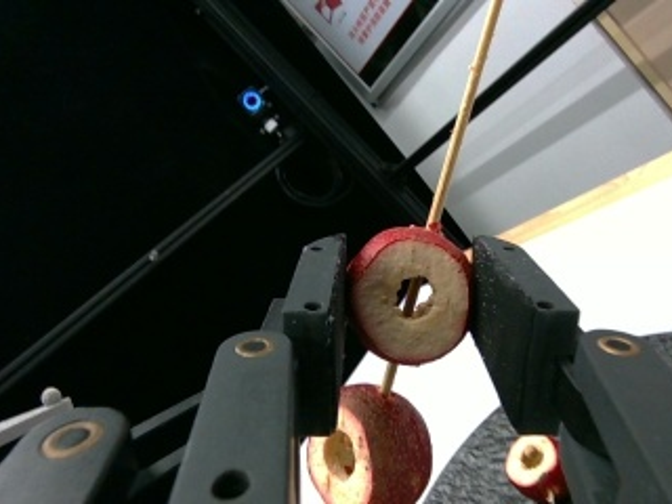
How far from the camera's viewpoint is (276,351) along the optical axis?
6.9 centimetres

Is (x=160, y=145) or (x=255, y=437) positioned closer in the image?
(x=255, y=437)

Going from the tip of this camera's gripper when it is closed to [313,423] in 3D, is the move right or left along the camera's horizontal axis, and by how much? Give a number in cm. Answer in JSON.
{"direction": "left", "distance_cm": 2.2}

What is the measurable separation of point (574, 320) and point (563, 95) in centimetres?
157.8

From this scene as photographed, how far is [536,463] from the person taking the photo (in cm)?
20.1

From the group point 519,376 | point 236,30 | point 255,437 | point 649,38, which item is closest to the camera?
point 255,437

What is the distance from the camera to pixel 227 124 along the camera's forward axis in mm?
1538

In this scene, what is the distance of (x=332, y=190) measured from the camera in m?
1.653

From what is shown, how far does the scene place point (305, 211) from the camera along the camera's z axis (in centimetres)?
159.9

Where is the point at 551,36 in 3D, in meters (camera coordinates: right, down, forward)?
(0.500, -0.500, 1.014)

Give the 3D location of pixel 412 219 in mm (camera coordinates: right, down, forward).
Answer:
(273, -115, 1596)

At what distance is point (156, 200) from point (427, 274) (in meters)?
1.362

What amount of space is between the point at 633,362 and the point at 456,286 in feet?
0.142

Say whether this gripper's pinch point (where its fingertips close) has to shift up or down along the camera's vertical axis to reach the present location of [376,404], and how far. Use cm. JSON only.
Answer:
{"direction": "down", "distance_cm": 2.9}

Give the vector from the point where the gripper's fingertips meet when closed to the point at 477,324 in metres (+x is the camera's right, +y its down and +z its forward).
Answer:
(0.014, 0.010, -0.010)

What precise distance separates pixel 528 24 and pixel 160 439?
1557 mm

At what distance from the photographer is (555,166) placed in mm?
1536

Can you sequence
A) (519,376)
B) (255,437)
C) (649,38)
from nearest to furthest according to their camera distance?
(255,437) < (519,376) < (649,38)

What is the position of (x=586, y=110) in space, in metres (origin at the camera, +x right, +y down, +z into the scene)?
(0.796, -0.450, 1.378)

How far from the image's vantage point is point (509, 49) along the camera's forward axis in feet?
4.552

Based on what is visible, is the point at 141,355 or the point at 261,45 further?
the point at 261,45

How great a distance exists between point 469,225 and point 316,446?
1877 millimetres

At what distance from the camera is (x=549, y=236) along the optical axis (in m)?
0.439

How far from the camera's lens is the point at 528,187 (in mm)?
1642

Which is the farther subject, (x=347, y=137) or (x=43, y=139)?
(x=347, y=137)

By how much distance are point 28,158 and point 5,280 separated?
318mm

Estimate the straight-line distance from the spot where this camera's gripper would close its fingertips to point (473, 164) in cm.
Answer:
172.6
